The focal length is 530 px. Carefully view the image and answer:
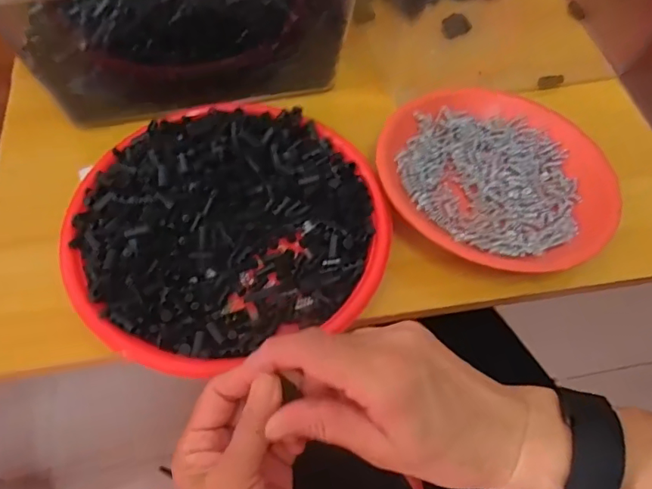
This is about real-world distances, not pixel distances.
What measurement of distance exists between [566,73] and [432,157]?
7.55 inches

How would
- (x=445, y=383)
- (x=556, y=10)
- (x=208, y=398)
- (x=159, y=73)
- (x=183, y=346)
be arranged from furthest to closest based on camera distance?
1. (x=556, y=10)
2. (x=159, y=73)
3. (x=183, y=346)
4. (x=208, y=398)
5. (x=445, y=383)

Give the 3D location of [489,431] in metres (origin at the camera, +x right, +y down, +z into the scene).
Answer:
(0.078, 0.089, 0.252)

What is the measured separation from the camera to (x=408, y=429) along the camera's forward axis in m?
0.24

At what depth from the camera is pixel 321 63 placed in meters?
0.49

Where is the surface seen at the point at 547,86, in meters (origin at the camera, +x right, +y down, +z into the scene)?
(0.221, -0.157, 0.526)

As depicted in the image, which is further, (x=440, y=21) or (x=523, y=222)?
(x=440, y=21)

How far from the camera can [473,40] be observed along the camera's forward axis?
560 mm

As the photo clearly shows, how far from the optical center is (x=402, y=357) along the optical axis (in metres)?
0.25

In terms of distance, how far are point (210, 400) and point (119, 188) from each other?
191 mm

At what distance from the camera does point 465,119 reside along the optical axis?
48.5 cm

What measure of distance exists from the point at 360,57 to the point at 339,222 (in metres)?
0.23

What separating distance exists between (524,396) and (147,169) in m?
0.31

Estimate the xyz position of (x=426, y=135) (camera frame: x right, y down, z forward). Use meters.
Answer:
(0.087, -0.094, 0.458)

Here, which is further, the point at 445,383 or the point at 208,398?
the point at 208,398

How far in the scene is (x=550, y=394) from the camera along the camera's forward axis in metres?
0.27

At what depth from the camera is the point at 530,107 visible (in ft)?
1.60

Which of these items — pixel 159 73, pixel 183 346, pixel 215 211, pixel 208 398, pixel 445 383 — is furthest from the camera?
pixel 159 73

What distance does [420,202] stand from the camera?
425mm

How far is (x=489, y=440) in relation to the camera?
25.2 centimetres

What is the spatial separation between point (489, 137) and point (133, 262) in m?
0.32

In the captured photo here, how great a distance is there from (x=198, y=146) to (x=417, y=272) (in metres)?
0.21
